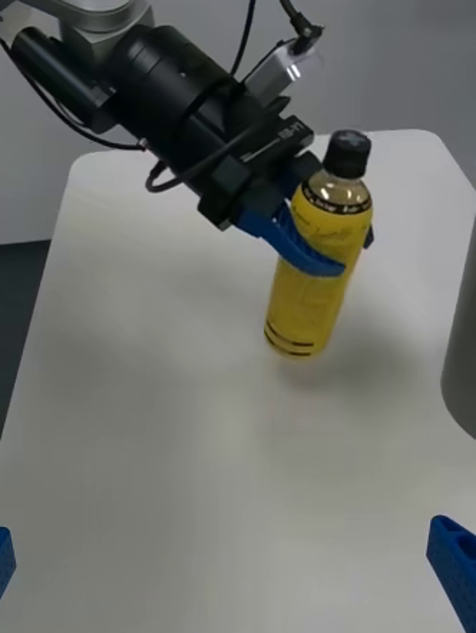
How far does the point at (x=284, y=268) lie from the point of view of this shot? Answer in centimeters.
I'd estimate 45.4 centimeters.
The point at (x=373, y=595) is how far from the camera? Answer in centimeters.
That's 39.6 centimeters.
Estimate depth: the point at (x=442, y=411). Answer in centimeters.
The depth is 52.5 centimeters.
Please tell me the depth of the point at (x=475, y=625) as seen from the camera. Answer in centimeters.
It's about 12.7 centimeters away.
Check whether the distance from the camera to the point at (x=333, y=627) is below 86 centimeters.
yes
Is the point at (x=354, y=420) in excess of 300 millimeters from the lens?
yes
